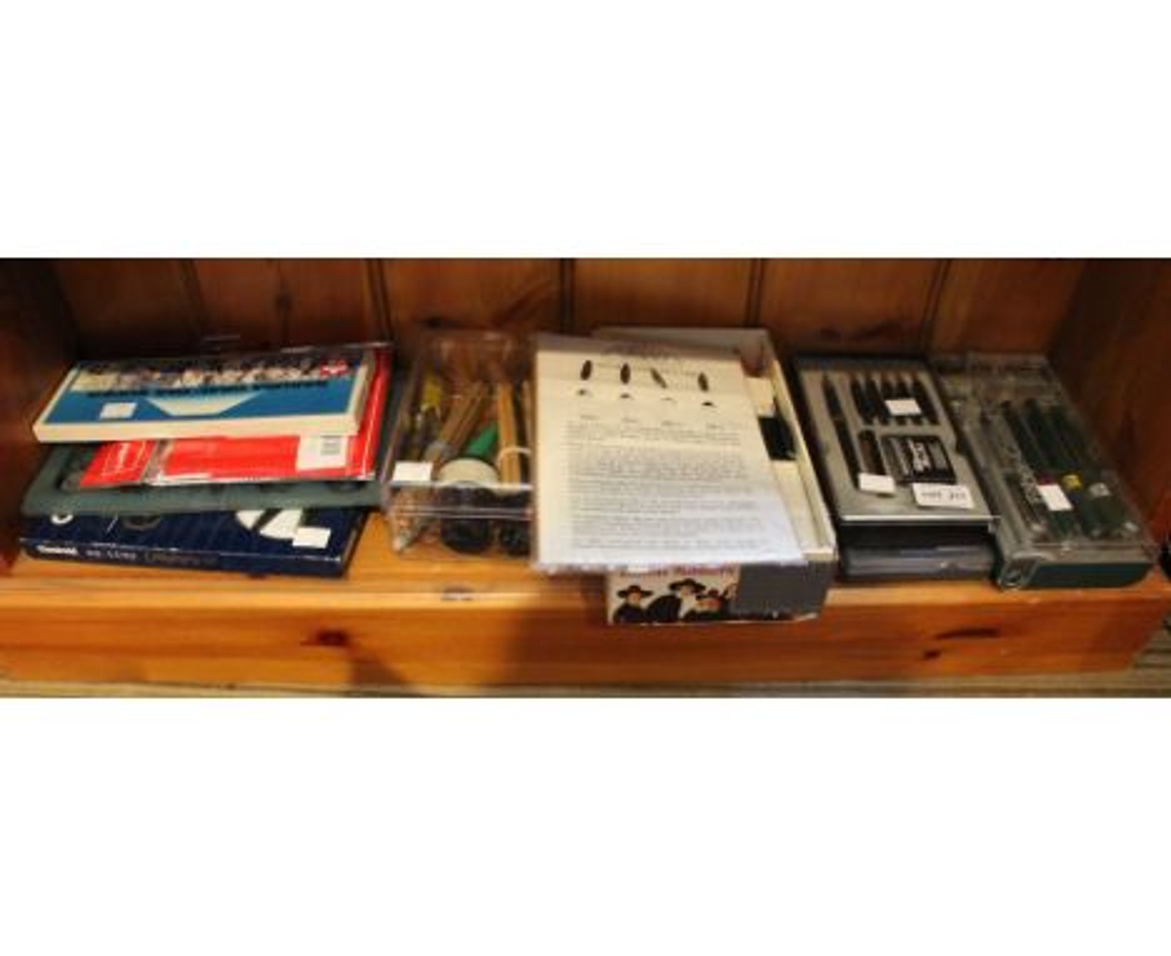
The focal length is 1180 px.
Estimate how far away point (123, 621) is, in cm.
95.6
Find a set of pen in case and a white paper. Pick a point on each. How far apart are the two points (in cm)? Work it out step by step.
Set of pen in case: at (464, 449), depth ≈ 98.8 cm
White paper: at (651, 461), depth ≈ 93.9 cm
Difference across the image ≈ 15.4 cm
Depth difference = 98.8 - 93.9 = 4.9 cm
Distance = sqrt(difference across the image^2 + depth difference^2) = sqrt(15.4^2 + 4.9^2) = 16.2 cm
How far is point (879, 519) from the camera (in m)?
0.962
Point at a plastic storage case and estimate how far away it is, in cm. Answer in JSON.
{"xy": [1044, 476], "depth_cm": 100.8}
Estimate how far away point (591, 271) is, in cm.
104.2
